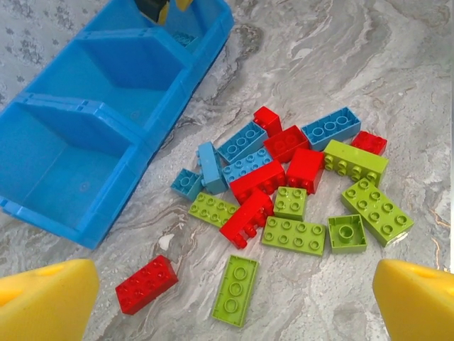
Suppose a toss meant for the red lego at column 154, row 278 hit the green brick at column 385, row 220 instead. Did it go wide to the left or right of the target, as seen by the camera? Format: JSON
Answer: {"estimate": "right"}
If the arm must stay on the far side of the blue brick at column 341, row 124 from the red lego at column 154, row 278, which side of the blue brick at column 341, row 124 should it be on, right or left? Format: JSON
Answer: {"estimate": "right"}
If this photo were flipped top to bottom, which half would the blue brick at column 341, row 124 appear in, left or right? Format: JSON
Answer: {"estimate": "right"}
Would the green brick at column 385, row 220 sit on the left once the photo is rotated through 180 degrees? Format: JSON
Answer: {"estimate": "yes"}
